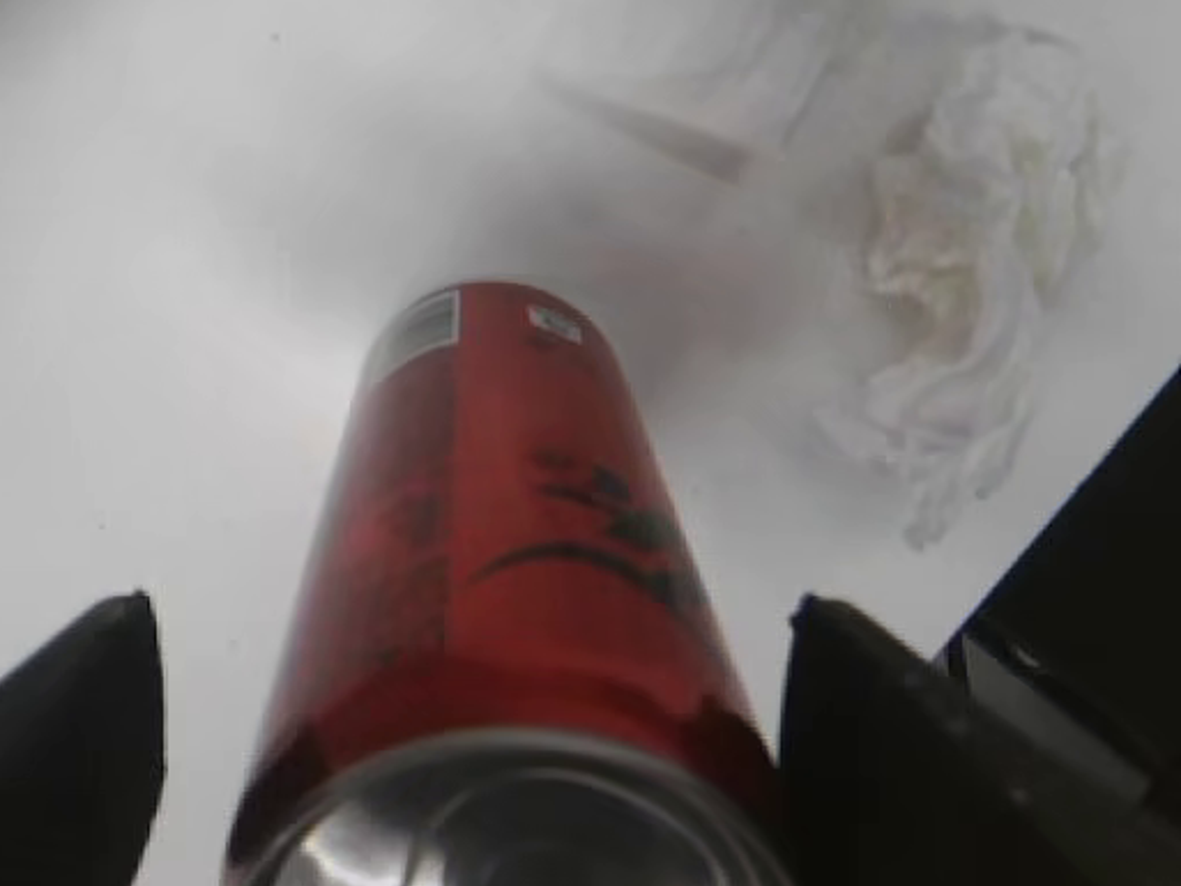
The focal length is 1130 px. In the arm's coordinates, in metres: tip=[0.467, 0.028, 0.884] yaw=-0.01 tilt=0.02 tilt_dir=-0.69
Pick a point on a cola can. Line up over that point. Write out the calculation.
Cola can: at (503, 583)
Going straight down, the gripper lands at: (472, 693)
Error right in the image ≈ 0.002 m
Error up in the image ≈ 0.016 m
Image right, in the arm's axes = (cos(yaw), sin(yaw)) = (cos(-0.01), sin(-0.01)) = (1.000, -0.010)
Image up, in the arm's axes = (-sin(yaw), cos(yaw)) = (0.010, 1.000)
Move = error right × image right + error up × image up = 0.002 × (1.000, -0.010) + 0.016 × (0.010, 1.000) = (0.002, 0.016) m
New position = tip + move = (0.467, 0.028) + (0.002, 0.016) = (0.469, 0.044) m
Length of the move = √(0.002² + 0.016²) = 0.016 m
Lined up before moving (within 0.02 m)? 0.016 < 0.02, so yes
